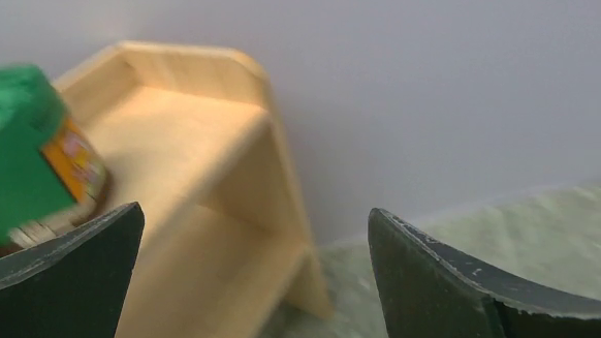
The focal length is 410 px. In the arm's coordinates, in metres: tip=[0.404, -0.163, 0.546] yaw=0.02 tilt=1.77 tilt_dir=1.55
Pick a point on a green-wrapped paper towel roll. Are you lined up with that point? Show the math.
Green-wrapped paper towel roll: pixel (19, 164)
Where the gripper would land if it went straight down: below the image
Error right in the image ~ -0.167 m
Error up in the image ~ 0.098 m
Image right, in the arm's axes = (cos(yaw), sin(yaw)) = (cos(0.02), sin(0.02)) = (1.000, 0.020)
Image up, in the arm's axes = (-sin(yaw), cos(yaw)) = (-0.020, 1.000)
Move = error right * image right + error up * image up = -0.167 * (1.000, 0.020) + 0.098 * (-0.020, 1.000) = (-0.169, 0.095) m
Goal = tip + move = (0.404, -0.163) + (-0.169, 0.095) = (0.235, -0.068) m
Length of the move = sqrt((-0.169)**2 + 0.095**2) = 0.194 m
Lined up (within 0.02 m)? 0.194 >= 0.02, so no
